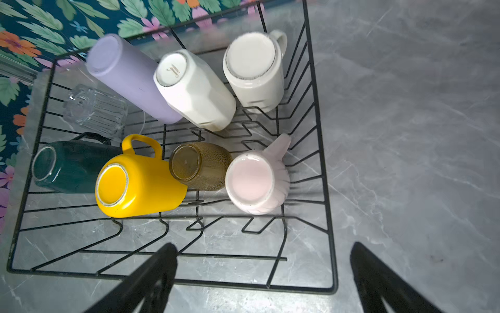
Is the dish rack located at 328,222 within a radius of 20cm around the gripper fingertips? yes
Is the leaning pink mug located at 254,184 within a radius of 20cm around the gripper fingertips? yes
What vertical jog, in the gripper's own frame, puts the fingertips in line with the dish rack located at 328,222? down 4.6cm
